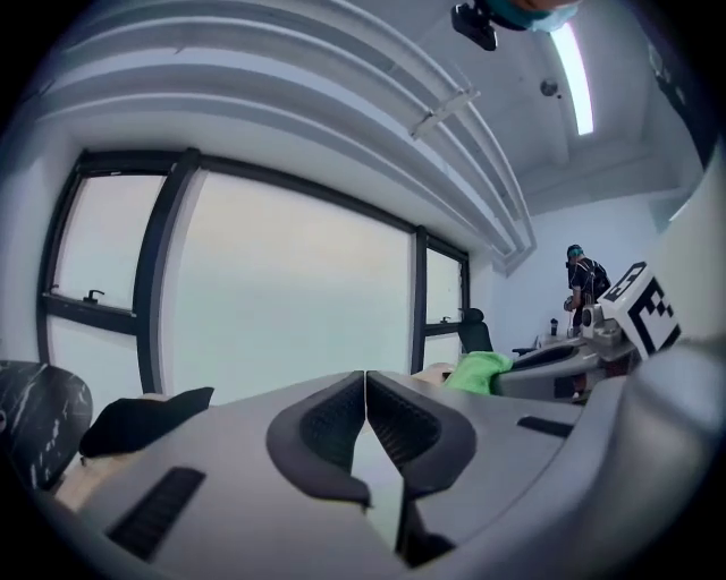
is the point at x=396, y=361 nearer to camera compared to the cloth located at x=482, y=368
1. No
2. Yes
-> 1.
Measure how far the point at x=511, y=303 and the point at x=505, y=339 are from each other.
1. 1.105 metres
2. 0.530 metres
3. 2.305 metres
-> 2.
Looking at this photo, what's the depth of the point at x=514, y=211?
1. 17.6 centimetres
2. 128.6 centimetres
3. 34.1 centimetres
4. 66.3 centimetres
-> 2.
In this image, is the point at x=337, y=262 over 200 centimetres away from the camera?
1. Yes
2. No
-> 2.
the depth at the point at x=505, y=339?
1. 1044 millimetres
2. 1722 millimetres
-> 2.
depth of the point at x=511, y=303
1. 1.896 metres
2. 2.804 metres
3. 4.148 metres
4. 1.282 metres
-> 1.
